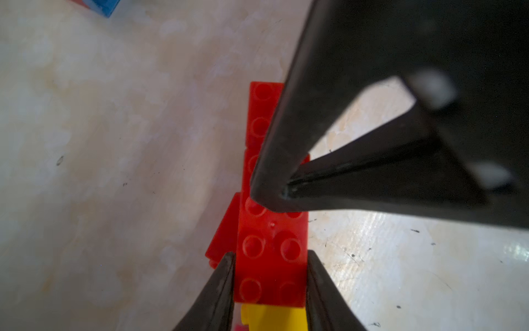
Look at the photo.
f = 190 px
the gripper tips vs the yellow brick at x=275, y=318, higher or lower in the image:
Higher
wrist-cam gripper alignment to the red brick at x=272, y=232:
Right 0.3 centimetres, up 2.2 centimetres
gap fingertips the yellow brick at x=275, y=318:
2.4 centimetres
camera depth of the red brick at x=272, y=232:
8.5 centimetres
